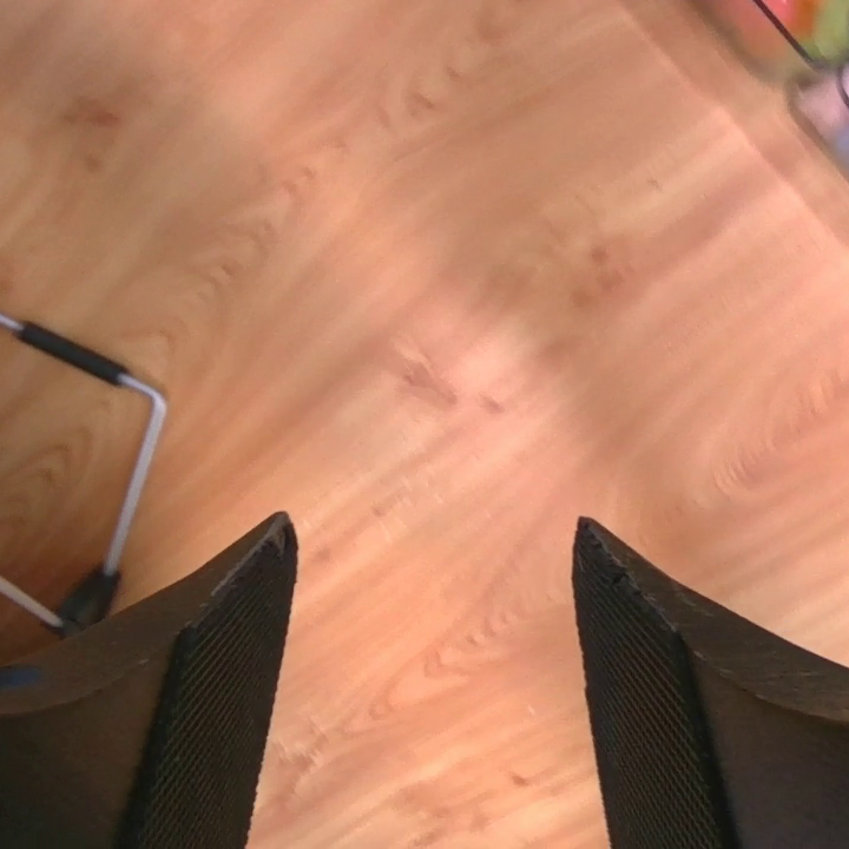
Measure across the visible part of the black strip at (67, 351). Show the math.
Actual span ≈ 5.2 cm
Opposite edges: (21, 329), (121, 377)
Apparent span = √((121 - 21)² + (377 - 329)²) = 111 px
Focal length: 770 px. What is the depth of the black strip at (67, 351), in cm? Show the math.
Depth = focal length · actual span / apparent span = 770 · 5.2 / 111 = 36.1 cm
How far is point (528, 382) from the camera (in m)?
0.34
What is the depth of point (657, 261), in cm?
31.1
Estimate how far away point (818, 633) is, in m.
0.35
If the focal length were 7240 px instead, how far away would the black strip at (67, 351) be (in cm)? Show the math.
Depth = focal length · actual span / apparent span = 7240 · 5.2 / 111 = 339.2 cm
